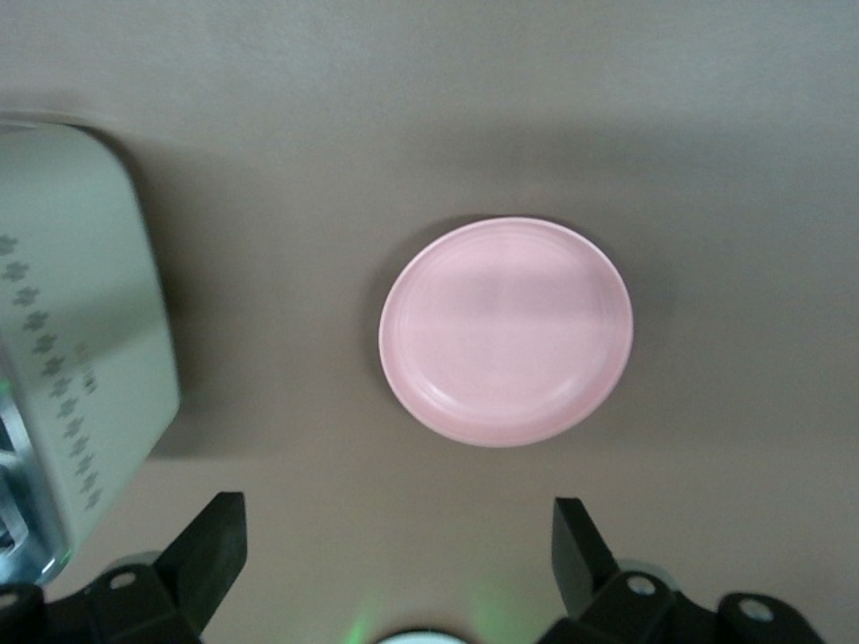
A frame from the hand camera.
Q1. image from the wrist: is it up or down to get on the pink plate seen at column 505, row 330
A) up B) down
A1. A) up

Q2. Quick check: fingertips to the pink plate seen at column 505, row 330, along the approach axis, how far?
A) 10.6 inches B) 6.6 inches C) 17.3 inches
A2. A) 10.6 inches

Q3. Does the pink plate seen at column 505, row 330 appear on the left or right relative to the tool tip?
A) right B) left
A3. A) right

